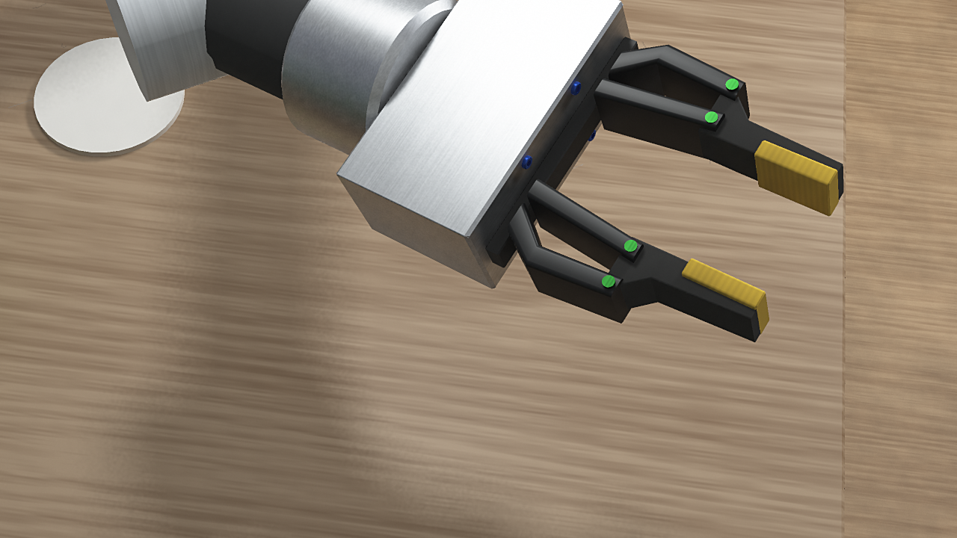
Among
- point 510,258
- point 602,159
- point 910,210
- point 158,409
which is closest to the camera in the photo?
point 510,258

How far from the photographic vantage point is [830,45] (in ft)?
3.026

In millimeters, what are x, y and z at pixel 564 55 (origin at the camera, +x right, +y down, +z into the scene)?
(31, -78, 530)

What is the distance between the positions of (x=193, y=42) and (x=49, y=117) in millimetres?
328

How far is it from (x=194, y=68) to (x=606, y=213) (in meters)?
0.323

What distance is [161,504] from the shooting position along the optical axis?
749 millimetres

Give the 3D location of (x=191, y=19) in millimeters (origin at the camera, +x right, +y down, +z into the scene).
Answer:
(-114, -99, 580)

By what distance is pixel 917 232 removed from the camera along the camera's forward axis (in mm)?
1741

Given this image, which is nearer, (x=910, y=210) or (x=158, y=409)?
(x=158, y=409)

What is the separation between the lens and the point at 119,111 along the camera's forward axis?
88.2 cm

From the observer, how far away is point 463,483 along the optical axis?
2.486 ft

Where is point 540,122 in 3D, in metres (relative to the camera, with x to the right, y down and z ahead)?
(0.022, -0.052, 0.520)

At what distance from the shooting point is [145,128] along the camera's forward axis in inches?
34.47

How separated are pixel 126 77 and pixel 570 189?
0.282 metres

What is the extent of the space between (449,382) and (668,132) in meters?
0.293

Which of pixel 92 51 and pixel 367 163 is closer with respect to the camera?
pixel 367 163

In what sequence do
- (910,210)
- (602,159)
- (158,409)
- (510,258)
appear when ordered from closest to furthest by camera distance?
(510,258), (158,409), (602,159), (910,210)

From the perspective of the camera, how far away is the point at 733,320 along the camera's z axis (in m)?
0.491

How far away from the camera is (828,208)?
51.0 centimetres

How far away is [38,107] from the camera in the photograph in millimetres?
883

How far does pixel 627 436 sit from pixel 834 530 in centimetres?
11.6

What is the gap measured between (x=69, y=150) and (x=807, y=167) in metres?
0.516

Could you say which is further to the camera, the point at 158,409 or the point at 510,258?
the point at 158,409
